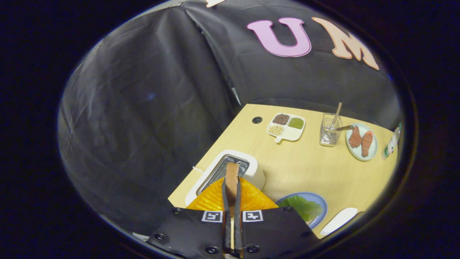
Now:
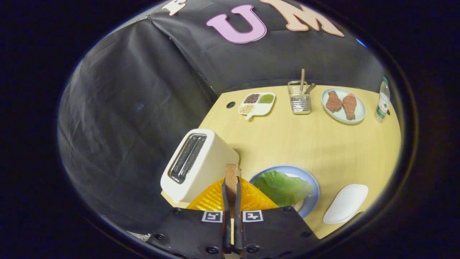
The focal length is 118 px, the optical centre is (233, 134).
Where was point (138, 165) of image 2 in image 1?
[146, 165]
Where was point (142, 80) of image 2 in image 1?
[166, 73]
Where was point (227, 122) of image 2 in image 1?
[253, 139]
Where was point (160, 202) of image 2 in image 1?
[161, 202]
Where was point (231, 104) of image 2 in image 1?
[257, 120]
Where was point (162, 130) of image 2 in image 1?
[179, 133]
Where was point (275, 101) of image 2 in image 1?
[305, 128]
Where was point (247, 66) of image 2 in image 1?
[280, 82]
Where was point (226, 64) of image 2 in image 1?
[259, 75]
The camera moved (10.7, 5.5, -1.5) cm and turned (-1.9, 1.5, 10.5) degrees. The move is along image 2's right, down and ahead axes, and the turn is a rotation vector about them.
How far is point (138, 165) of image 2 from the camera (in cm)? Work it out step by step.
In image 1: (146, 165)
Lens distortion: too large to triangulate
Estimated depth ≈ 48.6 cm
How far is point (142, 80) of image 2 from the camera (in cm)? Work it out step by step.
In image 1: (166, 73)
Lens distortion: too large to triangulate
Estimated depth ≈ 46.4 cm
